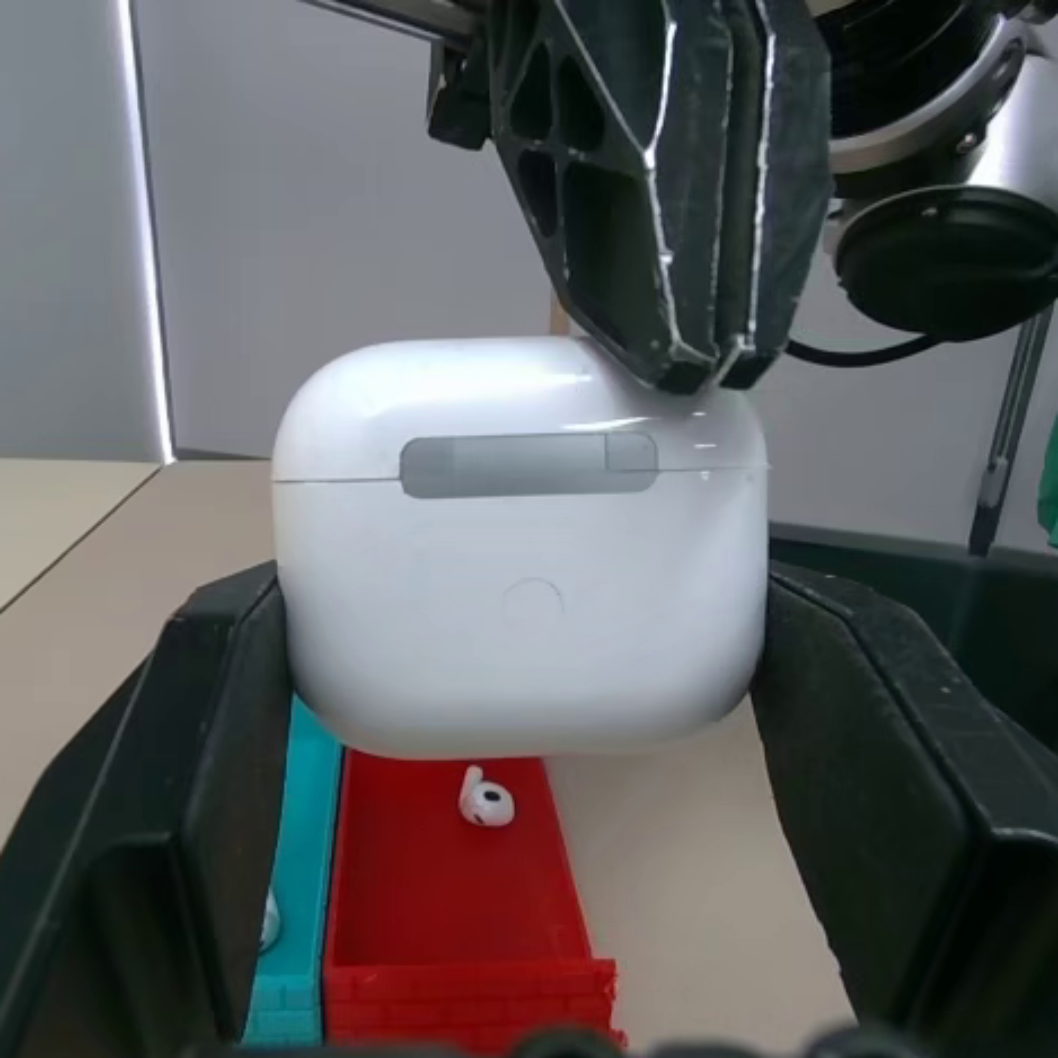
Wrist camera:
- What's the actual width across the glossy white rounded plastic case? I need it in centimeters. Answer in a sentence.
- The span of the glossy white rounded plastic case from edge to edge is 4.9 cm.
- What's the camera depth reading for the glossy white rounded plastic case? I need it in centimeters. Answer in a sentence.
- The distance from the camera to the glossy white rounded plastic case is 8.6 cm.
